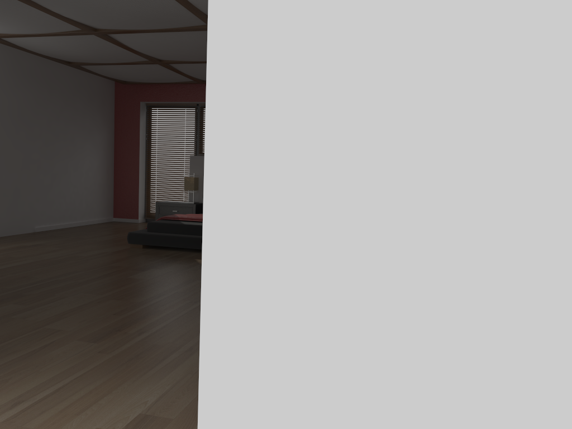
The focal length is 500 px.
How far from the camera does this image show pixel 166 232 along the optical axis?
5.95 metres

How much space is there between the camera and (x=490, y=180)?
4.23 feet

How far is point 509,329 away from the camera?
130cm

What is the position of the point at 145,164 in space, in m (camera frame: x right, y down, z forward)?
(-2.50, -0.89, 8.83)

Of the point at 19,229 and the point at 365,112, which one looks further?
the point at 19,229

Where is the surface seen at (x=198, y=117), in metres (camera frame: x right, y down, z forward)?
(-1.51, -1.67, 8.53)

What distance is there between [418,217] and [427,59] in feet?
1.37

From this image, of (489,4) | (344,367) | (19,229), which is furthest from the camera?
(19,229)

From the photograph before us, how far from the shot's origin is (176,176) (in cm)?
866

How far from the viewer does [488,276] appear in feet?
4.29

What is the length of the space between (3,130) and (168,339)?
4.99 meters

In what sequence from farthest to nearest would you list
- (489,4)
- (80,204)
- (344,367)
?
(80,204), (344,367), (489,4)

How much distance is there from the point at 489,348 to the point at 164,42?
16.6ft

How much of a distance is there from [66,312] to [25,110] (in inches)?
180

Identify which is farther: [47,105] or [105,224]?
[105,224]

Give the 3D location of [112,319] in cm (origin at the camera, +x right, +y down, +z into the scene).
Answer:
(-108, 65, 307)

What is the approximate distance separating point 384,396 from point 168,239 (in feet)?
15.4

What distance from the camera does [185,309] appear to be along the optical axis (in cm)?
337

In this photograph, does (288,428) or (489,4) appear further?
(288,428)

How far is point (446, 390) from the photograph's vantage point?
1.35 m

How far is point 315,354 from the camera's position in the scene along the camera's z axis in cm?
144

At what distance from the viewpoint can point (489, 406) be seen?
1.33 metres

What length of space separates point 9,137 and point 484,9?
663cm
